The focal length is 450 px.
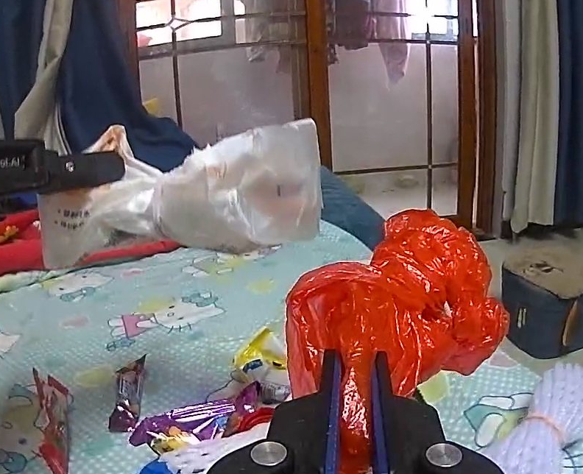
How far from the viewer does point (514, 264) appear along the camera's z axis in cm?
125.6

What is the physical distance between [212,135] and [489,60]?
1.329m

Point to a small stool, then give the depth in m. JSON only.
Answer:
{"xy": [548, 294], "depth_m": 1.079}

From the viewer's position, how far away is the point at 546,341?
112.9 cm

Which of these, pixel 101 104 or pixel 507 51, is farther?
pixel 507 51

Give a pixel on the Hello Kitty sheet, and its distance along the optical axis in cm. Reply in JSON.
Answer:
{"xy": [64, 330], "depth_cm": 44.1}

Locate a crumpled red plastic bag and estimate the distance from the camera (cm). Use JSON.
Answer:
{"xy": [401, 286], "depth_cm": 15.8}

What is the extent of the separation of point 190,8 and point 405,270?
188.5 cm

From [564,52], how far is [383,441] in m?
2.131

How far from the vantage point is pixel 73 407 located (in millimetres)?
321

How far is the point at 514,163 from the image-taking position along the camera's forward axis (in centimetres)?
191.3

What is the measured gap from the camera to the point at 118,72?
58.20 inches

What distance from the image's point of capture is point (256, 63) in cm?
182.2

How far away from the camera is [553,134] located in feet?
5.702

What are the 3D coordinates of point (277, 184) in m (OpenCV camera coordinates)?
(-0.006, -0.023, 0.201)

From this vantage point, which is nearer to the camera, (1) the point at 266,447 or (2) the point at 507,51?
(1) the point at 266,447

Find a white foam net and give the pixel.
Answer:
(556, 419)

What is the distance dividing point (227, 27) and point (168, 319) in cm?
162.5

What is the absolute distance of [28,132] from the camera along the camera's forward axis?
120.5 centimetres

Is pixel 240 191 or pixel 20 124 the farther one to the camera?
pixel 20 124

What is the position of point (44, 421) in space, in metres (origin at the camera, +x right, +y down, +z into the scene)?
(-0.194, 0.136, 0.288)
